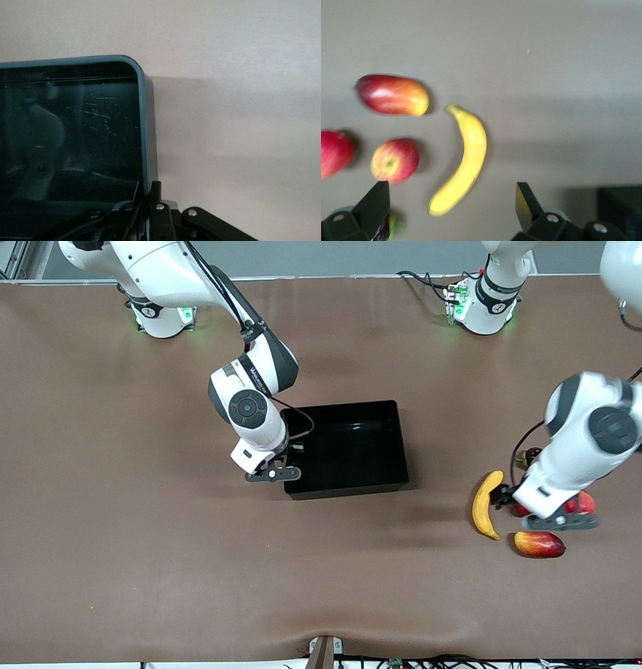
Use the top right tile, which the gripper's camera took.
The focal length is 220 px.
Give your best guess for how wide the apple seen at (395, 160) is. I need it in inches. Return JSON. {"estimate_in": 2.9}
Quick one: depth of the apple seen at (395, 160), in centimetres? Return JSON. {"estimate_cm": 32.9}
